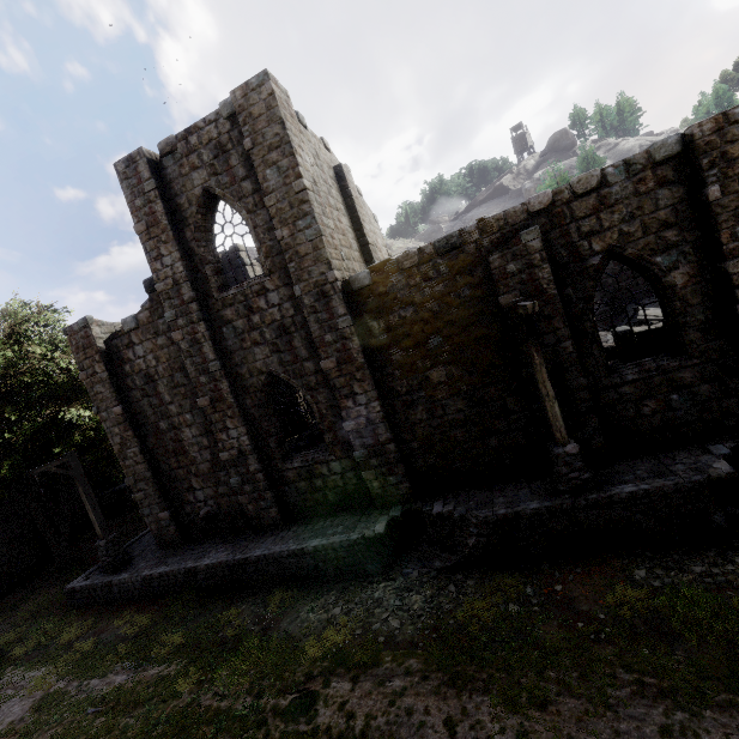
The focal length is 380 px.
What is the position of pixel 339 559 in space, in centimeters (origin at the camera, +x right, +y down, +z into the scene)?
(-85, 529, 1062)

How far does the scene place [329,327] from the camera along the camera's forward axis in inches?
443

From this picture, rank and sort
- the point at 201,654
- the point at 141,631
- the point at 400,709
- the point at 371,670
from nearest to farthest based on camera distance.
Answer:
1. the point at 400,709
2. the point at 371,670
3. the point at 201,654
4. the point at 141,631

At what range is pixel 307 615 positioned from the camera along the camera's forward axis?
9.79m

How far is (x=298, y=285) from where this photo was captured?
36.9ft

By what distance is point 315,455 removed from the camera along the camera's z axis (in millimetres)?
12580

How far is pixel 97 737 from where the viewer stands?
7.95 metres

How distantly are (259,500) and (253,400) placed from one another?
343cm

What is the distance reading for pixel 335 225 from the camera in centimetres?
1344

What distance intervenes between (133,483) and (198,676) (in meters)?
8.09

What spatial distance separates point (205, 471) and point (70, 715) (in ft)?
22.1

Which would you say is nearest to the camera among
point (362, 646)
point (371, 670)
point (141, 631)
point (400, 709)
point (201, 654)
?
point (400, 709)

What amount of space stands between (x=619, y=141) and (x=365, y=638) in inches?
3435

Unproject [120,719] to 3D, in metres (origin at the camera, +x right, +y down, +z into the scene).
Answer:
(-5.45, 7.63, 8.23)

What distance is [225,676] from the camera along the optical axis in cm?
853

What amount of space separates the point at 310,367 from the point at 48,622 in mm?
12232

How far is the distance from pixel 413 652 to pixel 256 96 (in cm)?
1420

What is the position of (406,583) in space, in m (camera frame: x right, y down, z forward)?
(0.94, 5.49, 9.81)

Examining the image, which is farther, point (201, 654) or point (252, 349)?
point (252, 349)

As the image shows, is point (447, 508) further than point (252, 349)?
No

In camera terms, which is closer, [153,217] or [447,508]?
[447,508]

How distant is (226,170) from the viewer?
37.9ft

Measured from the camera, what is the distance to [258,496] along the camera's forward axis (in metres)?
13.0
